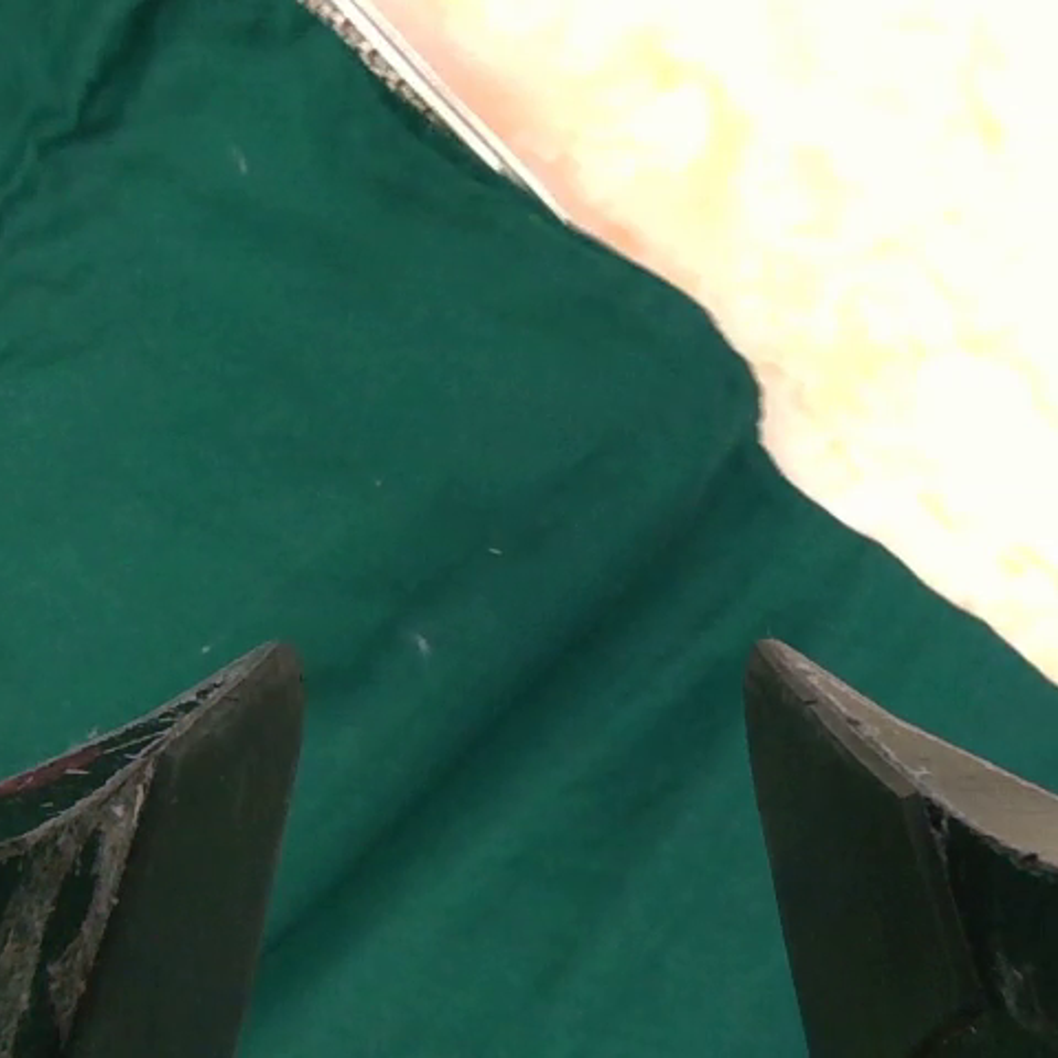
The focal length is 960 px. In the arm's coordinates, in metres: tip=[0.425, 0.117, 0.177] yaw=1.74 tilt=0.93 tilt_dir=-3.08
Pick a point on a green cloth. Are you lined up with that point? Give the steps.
Green cloth: pixel (135, 380)
Where the gripper would land if lowered straight down: (476, 635)
Offset right in the picture ≈ -0.093 m
Offset up in the picture ≈ 0.069 m
Picture right, in the arm's axes = (cos(yaw), sin(yaw)) = (cos(1.74), sin(1.74)) = (-0.168, 0.986)
Picture up, in the arm's axes = (-sin(yaw), cos(yaw)) = (-0.986, -0.168)
Move = offset right * picture right + offset up * picture up = -0.093 * (-0.168, 0.986) + 0.069 * (-0.986, -0.168) = (-0.052, -0.103) m
Target = tip + move = (0.425, 0.117) + (-0.052, -0.103) = (0.373, 0.014) m
Distance to move = sqrt((-0.052)^2 + (-0.103)^2) = 0.115 m
Lined up (within 0.02 m)? 0.115 >= 0.02, so no
